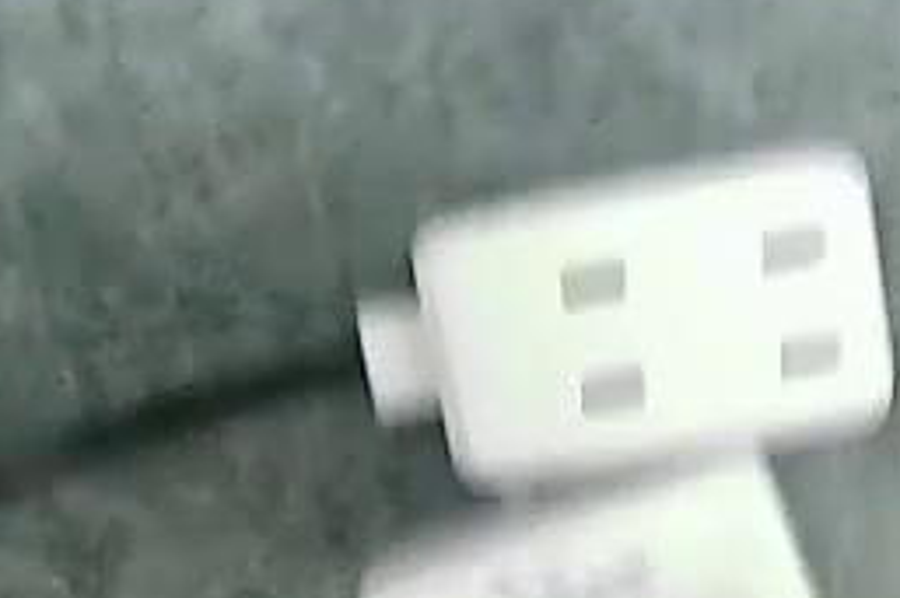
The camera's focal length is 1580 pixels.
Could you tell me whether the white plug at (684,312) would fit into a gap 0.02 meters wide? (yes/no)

no

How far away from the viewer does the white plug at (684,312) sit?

0.172 meters

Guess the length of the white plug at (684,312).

0.058 meters

